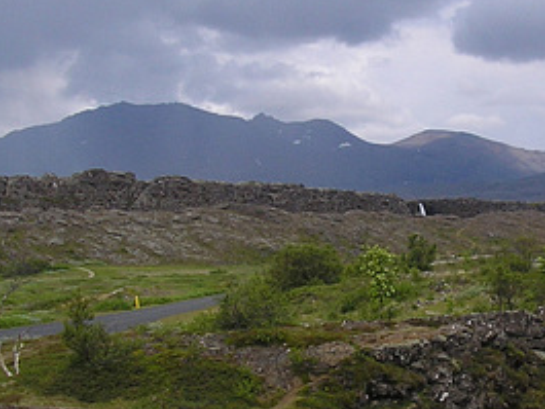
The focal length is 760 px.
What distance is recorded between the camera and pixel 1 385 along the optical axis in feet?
128

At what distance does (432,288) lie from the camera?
7367 centimetres

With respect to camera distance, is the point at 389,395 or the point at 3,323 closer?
the point at 389,395

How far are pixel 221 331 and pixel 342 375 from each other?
933 centimetres

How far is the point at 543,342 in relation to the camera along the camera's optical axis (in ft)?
152

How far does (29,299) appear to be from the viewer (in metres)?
80.4

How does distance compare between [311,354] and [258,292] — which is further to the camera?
[258,292]

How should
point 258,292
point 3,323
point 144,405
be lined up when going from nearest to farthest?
1. point 144,405
2. point 258,292
3. point 3,323

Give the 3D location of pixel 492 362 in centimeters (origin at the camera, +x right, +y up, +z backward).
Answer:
(1304, -939, -4353)

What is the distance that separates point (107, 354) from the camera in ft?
134

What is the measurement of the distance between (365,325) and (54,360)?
18678 mm

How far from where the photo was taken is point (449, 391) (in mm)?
41133

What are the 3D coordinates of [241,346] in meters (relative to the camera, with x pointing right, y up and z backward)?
(-1.77, -8.32, -44.21)

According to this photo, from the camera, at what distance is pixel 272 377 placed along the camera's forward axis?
1658 inches

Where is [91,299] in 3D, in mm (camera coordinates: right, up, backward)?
(-18128, -9786, -78832)

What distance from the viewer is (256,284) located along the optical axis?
57806mm

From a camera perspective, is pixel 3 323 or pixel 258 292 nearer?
pixel 258 292

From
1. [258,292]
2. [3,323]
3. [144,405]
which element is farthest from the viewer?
[3,323]

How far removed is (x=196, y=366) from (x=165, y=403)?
12.2 ft

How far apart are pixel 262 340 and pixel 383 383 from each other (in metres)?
7.77

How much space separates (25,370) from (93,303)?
36.5 m

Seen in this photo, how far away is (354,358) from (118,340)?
13394mm

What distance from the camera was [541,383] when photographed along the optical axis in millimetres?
43698
